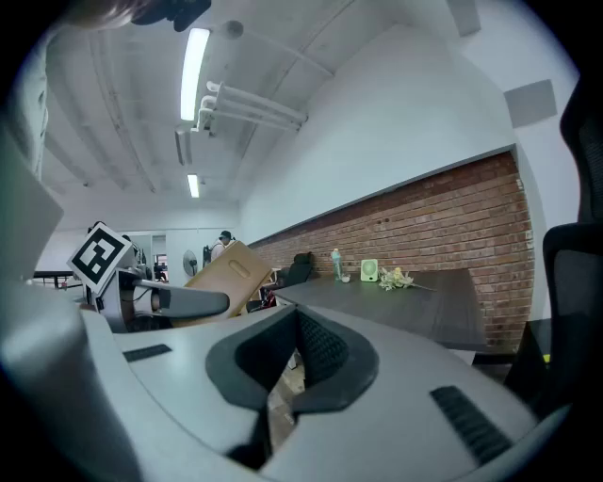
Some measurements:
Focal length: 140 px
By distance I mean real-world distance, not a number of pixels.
From pixel (286, 298) to pixel (240, 247) it is 2.6 ft.
The depth of pixel (286, 298) is 2.9 ft.
Seen from the camera, pixel (173, 174) lies at a depth of 8.7 ft.
Seen from the camera, the cardboard box at pixel (226, 277) lies at a depth of 0.6 ft.
Measured from the camera, pixel (269, 132) is 7.2 ft away.
The cardboard box at pixel (226, 277) lies at a distance from pixel (422, 287) of about 3.0 ft.
From the lens, pixel (203, 181) is about 9.8 ft away.
